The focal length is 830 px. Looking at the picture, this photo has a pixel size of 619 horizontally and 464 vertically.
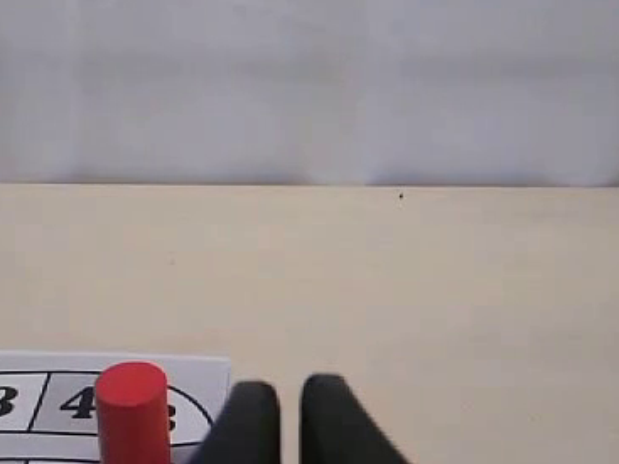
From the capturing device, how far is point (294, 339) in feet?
1.708

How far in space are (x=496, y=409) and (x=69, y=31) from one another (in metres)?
0.439

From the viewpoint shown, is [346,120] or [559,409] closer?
[559,409]

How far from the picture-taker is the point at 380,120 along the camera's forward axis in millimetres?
724

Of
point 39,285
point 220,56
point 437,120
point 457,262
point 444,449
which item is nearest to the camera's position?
point 444,449

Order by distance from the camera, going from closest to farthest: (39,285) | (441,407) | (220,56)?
(441,407)
(39,285)
(220,56)

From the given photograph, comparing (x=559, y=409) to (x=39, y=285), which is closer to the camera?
(x=559, y=409)

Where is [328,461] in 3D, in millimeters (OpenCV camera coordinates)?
(2, 25, 90)

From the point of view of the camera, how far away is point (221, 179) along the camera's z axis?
73.8 cm

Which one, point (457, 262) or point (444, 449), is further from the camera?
point (457, 262)

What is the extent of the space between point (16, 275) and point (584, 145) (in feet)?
1.620

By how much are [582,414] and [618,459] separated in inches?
1.45

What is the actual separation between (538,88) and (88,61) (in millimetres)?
378

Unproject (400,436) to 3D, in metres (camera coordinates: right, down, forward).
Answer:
(0.048, 0.109, 0.447)

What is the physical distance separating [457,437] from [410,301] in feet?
0.446

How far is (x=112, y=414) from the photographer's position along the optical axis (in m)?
0.373

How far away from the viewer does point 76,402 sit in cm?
45.2

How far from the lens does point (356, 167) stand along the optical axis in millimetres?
744

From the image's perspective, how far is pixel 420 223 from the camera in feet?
2.227

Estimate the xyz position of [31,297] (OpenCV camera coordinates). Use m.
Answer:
(-0.186, 0.044, 0.546)

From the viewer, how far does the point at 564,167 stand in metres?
0.762

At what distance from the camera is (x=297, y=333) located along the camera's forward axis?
52.6 centimetres

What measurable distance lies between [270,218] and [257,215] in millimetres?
12
